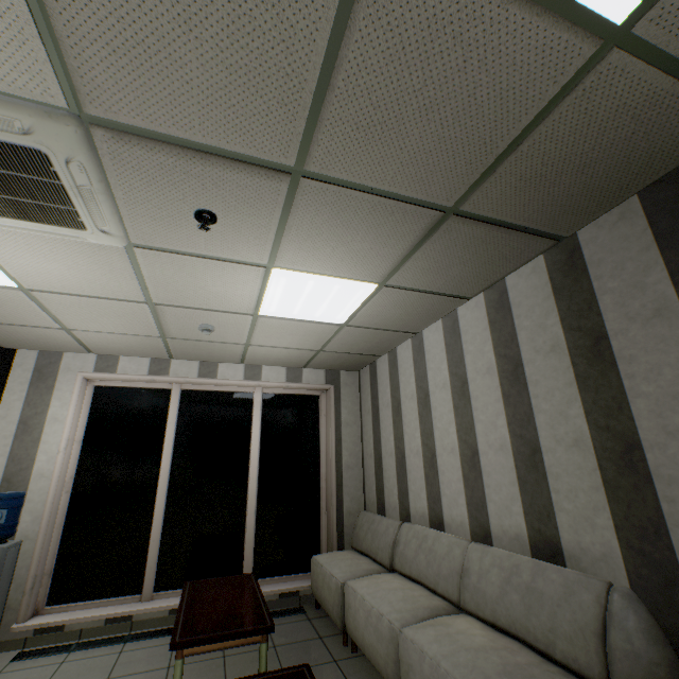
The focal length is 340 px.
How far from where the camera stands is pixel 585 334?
2293 millimetres

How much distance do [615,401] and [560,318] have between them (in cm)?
67

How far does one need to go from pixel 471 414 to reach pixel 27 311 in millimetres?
4512

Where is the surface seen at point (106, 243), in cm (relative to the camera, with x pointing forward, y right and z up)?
(233, -160, 66)

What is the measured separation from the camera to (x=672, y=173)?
6.28 ft

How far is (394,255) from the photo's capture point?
103 inches

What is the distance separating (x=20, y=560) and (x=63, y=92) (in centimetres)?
494

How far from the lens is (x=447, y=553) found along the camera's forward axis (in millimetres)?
3182

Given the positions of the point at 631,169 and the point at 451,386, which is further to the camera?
the point at 451,386

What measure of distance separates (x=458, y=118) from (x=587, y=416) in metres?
1.98

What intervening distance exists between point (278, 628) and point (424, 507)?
2219mm

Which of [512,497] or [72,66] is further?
[512,497]

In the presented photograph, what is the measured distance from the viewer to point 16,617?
369 cm

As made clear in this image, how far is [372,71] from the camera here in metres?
1.38

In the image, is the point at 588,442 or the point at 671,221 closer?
the point at 671,221

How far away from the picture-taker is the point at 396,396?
4656mm

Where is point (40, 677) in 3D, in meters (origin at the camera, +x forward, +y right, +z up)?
(3.12, -2.74, -3.10)

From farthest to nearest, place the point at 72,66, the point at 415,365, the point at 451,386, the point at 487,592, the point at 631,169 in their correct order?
the point at 415,365, the point at 451,386, the point at 487,592, the point at 631,169, the point at 72,66

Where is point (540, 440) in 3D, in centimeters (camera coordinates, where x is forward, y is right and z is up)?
(253, 150, -76)

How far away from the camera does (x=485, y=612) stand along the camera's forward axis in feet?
8.46

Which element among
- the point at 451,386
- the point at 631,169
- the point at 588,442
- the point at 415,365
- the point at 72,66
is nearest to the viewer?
the point at 72,66

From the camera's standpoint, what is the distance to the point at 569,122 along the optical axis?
5.28ft

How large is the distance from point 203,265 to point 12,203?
111 cm
